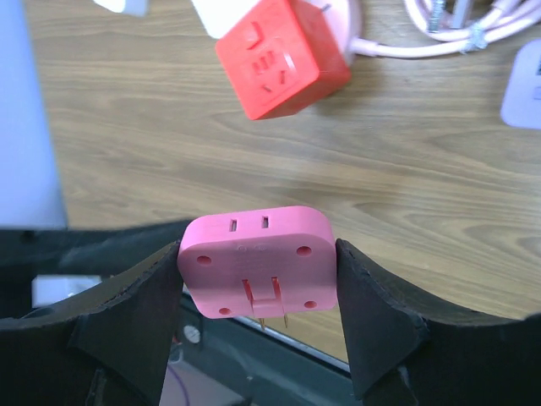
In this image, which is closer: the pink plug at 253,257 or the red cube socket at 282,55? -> The pink plug.
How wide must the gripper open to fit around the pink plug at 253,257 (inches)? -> 2.5in, roughly.
